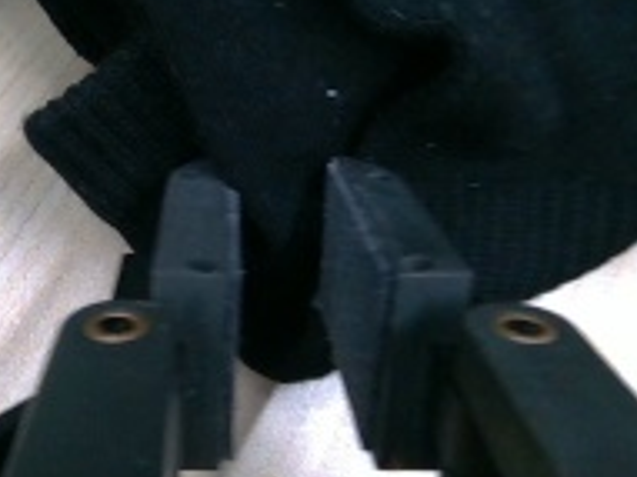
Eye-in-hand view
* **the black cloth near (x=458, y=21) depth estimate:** 9.2 cm
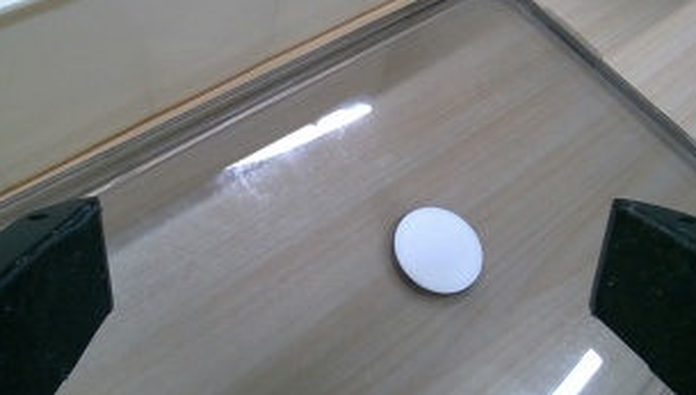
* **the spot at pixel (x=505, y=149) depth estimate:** 22.9 cm
